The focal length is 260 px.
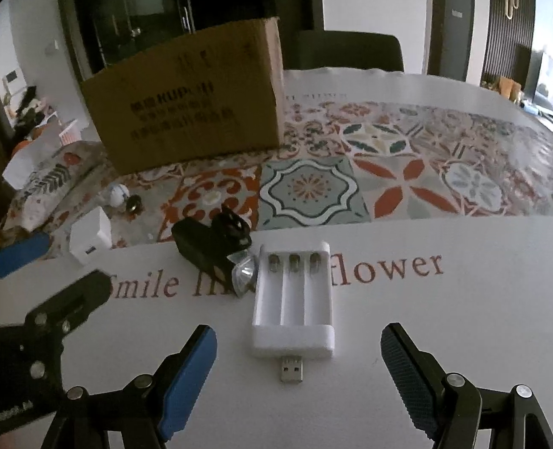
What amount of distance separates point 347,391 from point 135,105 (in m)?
0.328

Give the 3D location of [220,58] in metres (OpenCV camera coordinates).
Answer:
(-0.057, -0.163, 0.215)

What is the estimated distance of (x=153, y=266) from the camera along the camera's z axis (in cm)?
19.7

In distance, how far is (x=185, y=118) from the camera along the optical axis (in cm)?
26.3

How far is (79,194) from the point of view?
323mm

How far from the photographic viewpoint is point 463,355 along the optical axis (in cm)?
11.3

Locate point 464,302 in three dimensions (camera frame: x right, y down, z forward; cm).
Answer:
(12.6, 4.9, 13.7)

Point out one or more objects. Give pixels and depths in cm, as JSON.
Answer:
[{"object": "white battery charger", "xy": [292, 299], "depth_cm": 15.4}, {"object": "cardboard box", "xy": [191, 98], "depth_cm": 24.5}]

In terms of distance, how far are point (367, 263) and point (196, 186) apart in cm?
18.7

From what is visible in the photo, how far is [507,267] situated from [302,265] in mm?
169

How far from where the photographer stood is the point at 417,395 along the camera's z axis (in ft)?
0.207

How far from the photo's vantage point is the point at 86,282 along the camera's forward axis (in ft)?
0.329

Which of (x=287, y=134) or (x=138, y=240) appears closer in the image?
(x=138, y=240)

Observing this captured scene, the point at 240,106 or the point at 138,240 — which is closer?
the point at 138,240

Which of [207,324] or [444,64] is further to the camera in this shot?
[444,64]

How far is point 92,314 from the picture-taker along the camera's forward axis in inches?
6.69

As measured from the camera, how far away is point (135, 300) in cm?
17.5

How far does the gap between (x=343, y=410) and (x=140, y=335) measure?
5.52 inches
